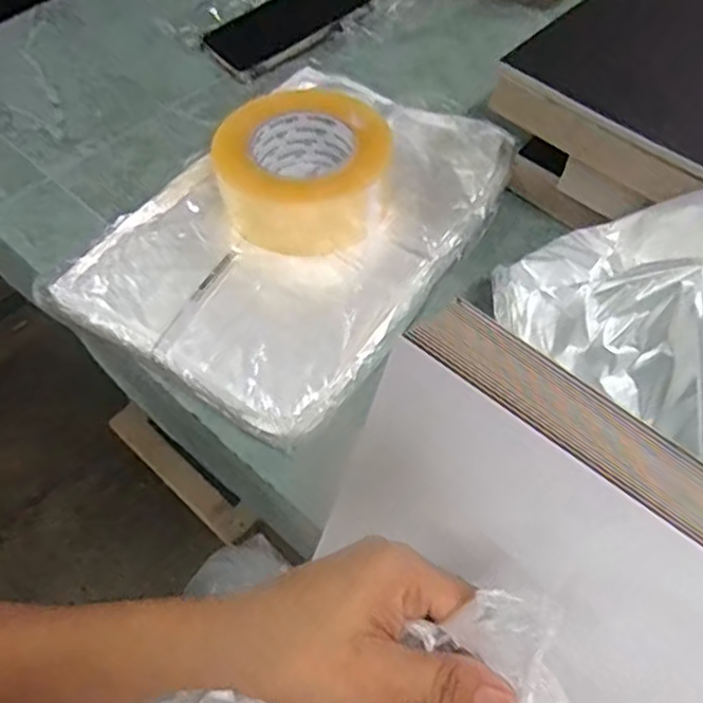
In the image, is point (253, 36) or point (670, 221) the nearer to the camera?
point (670, 221)

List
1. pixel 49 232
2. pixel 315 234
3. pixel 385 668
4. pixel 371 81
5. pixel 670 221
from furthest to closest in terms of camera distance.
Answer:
pixel 371 81
pixel 49 232
pixel 315 234
pixel 670 221
pixel 385 668

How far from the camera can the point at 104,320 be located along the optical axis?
0.483 metres

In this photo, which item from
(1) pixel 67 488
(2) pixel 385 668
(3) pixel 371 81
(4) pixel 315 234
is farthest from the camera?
(1) pixel 67 488

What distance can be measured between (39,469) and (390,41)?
1133mm

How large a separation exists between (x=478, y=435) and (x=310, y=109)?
35.9 cm

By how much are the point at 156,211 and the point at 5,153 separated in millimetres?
208

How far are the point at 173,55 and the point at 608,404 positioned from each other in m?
0.583

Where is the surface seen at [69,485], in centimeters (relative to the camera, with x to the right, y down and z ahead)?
(-57.5, 27.5, 141.0)

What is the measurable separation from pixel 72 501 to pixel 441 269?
1165mm

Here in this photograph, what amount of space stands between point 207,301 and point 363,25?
1.254 feet

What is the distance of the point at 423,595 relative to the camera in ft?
0.838

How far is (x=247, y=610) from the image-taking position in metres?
0.257

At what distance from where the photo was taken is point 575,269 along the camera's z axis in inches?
17.93

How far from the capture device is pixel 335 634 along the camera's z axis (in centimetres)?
24.5

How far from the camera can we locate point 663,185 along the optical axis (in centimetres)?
46.9

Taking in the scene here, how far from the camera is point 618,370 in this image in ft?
1.394

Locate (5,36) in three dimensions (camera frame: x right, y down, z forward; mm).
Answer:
(-361, -329, 741)

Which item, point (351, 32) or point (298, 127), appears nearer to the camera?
point (298, 127)

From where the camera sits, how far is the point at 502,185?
1.819 ft

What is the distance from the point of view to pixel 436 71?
26.67 inches

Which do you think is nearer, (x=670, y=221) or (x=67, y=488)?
(x=670, y=221)

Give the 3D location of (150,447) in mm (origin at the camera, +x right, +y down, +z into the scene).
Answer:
(-342, 165, 1175)
